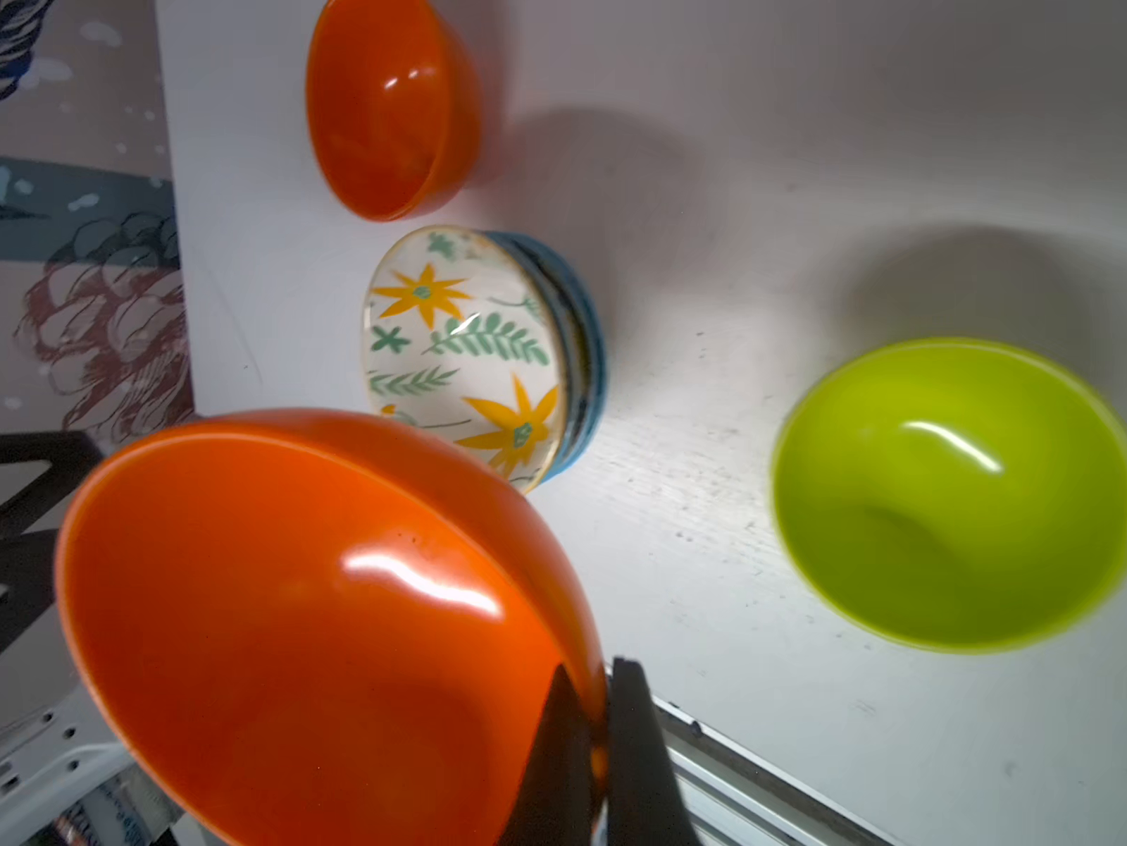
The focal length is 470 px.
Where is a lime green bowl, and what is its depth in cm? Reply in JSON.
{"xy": [957, 477], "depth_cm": 20.3}
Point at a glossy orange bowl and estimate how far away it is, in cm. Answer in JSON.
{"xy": [394, 95], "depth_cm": 28.3}
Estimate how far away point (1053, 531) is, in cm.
17.8
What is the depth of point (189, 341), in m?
0.548
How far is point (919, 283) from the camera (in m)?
0.204
